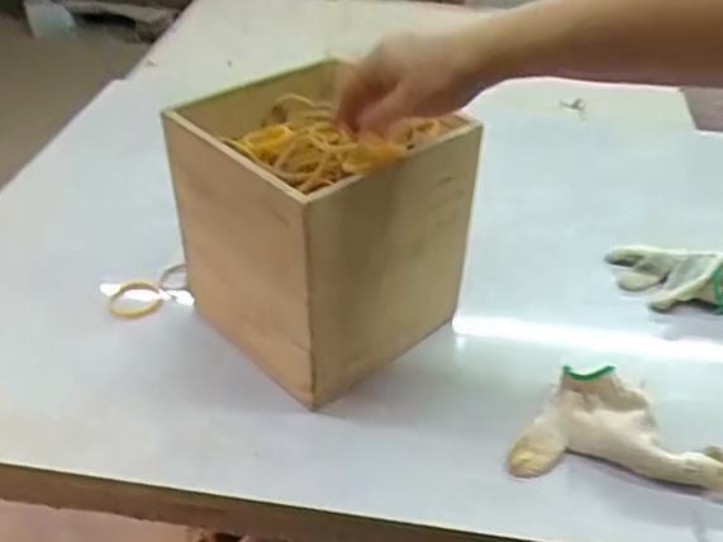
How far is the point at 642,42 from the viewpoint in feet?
1.386

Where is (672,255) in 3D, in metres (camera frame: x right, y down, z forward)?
(0.378, -0.019, 0.903)

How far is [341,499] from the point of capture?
2.045 ft

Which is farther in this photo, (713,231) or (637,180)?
(713,231)

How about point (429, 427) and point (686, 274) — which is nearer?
point (429, 427)

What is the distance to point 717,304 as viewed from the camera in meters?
0.858

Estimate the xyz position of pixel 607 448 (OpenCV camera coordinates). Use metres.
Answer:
(0.216, 0.157, 0.655)

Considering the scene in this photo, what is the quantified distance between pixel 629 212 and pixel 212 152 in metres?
0.695

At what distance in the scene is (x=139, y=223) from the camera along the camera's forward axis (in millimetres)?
1113

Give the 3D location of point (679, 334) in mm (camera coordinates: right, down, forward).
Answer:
(369, 74, 865)

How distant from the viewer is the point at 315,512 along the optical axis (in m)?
0.618

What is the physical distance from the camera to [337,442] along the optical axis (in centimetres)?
67.0

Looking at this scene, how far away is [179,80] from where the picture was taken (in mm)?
1452

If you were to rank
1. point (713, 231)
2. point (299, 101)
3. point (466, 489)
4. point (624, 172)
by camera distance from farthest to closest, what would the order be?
point (713, 231) → point (624, 172) → point (299, 101) → point (466, 489)

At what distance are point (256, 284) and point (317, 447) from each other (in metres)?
0.156

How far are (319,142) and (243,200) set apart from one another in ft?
0.298

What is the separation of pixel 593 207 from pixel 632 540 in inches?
22.30

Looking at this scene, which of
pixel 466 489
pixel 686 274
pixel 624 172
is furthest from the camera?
pixel 624 172

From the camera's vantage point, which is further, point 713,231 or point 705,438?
point 713,231

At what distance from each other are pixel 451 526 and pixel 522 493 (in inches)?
2.80

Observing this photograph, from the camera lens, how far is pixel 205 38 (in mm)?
1421

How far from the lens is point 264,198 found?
595mm

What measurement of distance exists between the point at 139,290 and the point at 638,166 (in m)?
0.675
